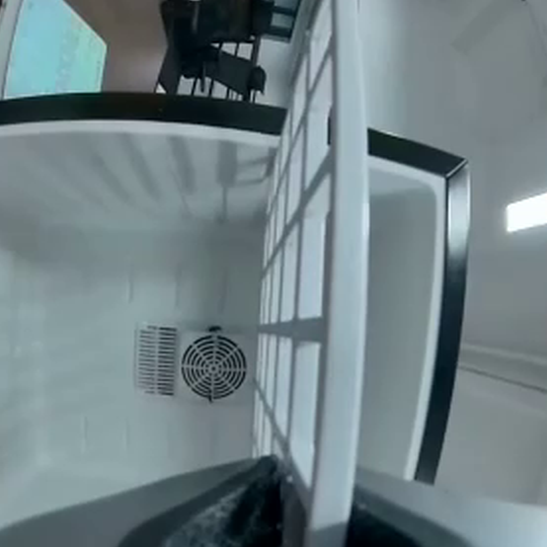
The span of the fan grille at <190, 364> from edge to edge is 81 millimetres.
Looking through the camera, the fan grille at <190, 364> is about 351 millimetres away.
